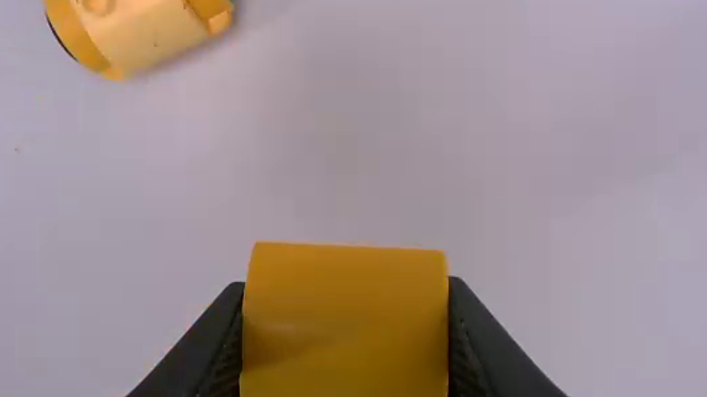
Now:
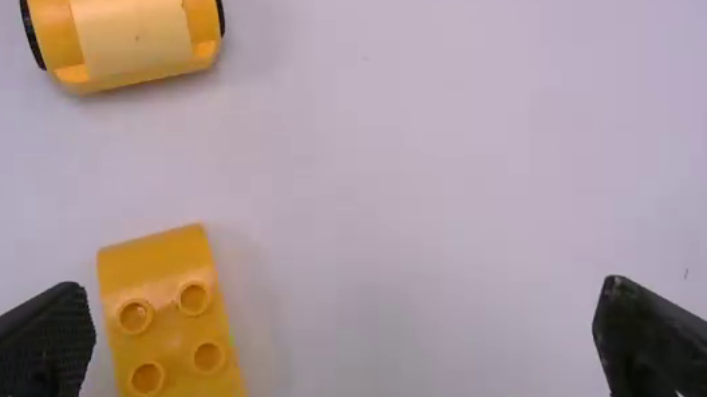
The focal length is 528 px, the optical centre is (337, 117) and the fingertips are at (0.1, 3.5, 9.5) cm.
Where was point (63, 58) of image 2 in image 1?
[97, 64]
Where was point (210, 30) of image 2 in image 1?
[217, 0]
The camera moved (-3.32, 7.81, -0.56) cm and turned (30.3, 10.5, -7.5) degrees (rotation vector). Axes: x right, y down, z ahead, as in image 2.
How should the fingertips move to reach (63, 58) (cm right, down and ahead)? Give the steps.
Match in image 1: (97, 64)
Lens distortion: small
Corrected for the turn = (97, 64) rotated by (-30.3, -10.5, 7.5) degrees = (-69, 322)
Disparity in y = 322 − 58 = 264 px
Pixels from centre = 322 − 117 = 205 px
Depth = (focal length × move down − pixels from centre × move ahead) / disparity = (528 × 7.81 − 205 × (-0.56)) / 264 = (4123.68 − (-114.8)) / 264 = 4238.48 / 264 = 16.1 cm
Right of the camera = (x − centre x) × depth / focal length = (63 − 337) × 16.1 / 528 = -8.4 cm
Down from the camera = (y − centre y) × depth / focal length = (58 − 117) × 16.1 / 528 = -1.8 cm
From the fingertips = (right, down, depth) − fingertips = (-8.4, -1.8, 16.1) − (0.1, 3.5, 9.5) = (-8.5, -5.3, 6.6) cm
Would closing now pinch that exact spot? no
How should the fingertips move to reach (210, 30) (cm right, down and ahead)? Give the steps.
Match in image 1: (217, 0)
Lens distortion: small
Corrected for the turn = (217, 0) rotated by (-30.3, -10.5, 7.5) degrees = (103, 265)
Disparity in y = 265 − 30 = 235 px
Pixels from centre = 265 − 117 = 148 px
Depth = (focal length × move down − pixels from centre × move ahead) / disparity = (528 × 7.81 − 148 × (-0.56)) / 235 = (4123.68 − (-82.88)) / 235 = 4206.56 / 235 = 17.9 cm
Right of the camera = (x − centre x) × depth / focal length = (210 − 337) × 17.9 / 528 = -4.3 cm
Down from the camera = (y − centre y) × depth / focal length = (30 − 117) × 17.9 / 528 = -2.9 cm
From the fingertips = (right, down, depth) − fingertips = (-4.3, -2.9, 17.9) − (0.1, 3.5, 9.5) = (-4.4, -6.4, 8.4) cm
Would closing now pinch that exact spot? no
